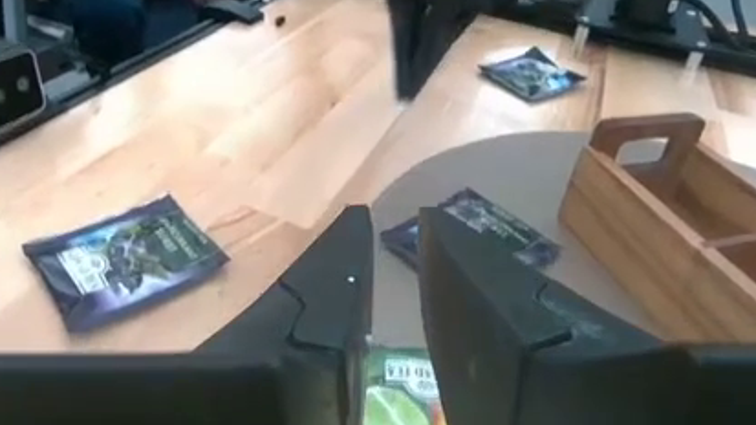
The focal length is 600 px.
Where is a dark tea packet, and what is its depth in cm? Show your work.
Location: (119, 264)
Edge pixels: (50, 289), (201, 233)
Size in pixels = √((201 − 50)² + (289 − 233)²) = 161 px
True size ≈ 7.2 cm
Distance = focal length × true size / size in pixels = 600 × 7.2 / 161 = 26.8 cm
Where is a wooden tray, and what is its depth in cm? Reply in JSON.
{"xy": [734, 272], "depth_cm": 24.2}
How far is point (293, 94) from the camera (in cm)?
44.7
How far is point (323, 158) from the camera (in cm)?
37.6
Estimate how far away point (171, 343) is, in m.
0.246
